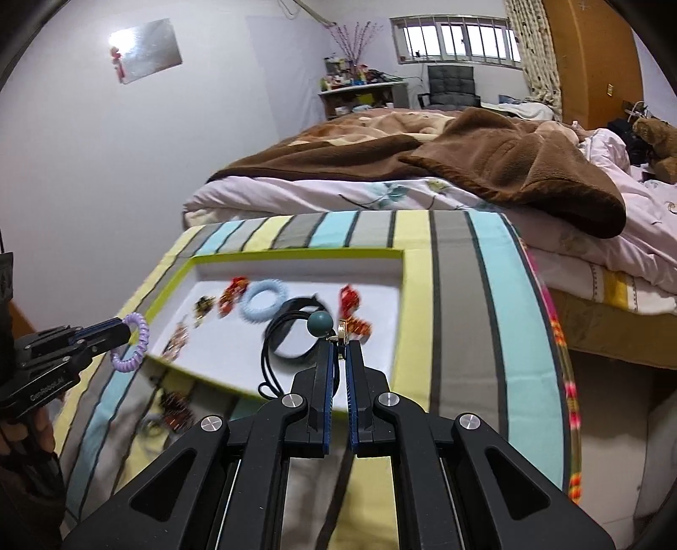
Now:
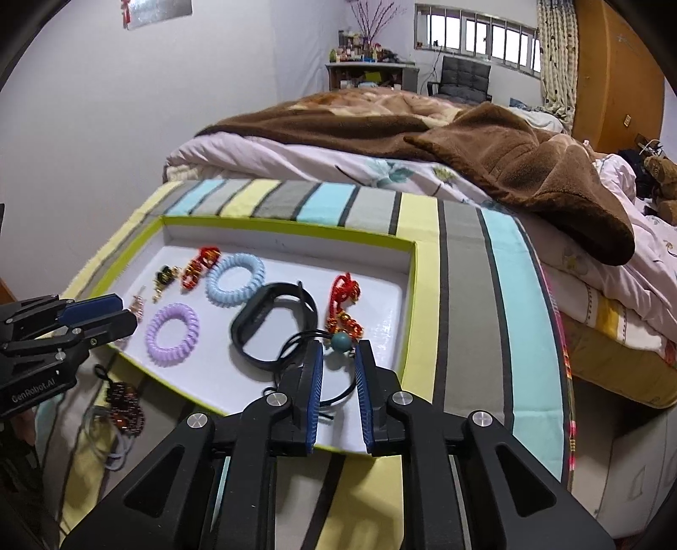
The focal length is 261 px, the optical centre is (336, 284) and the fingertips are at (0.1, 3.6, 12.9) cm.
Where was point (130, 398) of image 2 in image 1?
[181, 403]
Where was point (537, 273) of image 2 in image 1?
[521, 258]
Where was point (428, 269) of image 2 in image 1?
[419, 271]
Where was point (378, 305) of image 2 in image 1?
[381, 306]
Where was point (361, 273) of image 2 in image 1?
[366, 281]
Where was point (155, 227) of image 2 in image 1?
[187, 267]
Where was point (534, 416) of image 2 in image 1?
[527, 379]
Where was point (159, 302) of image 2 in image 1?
[201, 326]
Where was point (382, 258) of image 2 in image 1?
[383, 267]
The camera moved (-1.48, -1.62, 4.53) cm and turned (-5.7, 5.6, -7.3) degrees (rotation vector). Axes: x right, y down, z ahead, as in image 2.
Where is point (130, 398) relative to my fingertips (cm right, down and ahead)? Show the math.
In image 1: (181, 403)
Lens distortion: too large to triangulate
Estimated depth ≈ 13.0 cm
Right of the camera ≈ -14.9 cm
Down from the camera ≈ 8.3 cm
Offset = (right, down, depth) - fingertips = (-14.9, 8.3, 13.0) - (0.1, 3.6, 12.9) = (-15.0, 4.7, 0.1) cm
Between the fingers? no
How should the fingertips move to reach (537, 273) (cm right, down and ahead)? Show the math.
In image 1: (521, 258)
Lens distortion: too large to triangulate
Estimated depth ≈ 19.6 cm
Right of the camera ≈ 19.3 cm
Down from the camera ≈ -1.1 cm
Offset = (right, down, depth) - fingertips = (19.3, -1.1, 19.6) - (0.1, 3.6, 12.9) = (19.2, -4.7, 6.7) cm
Between the fingers? no
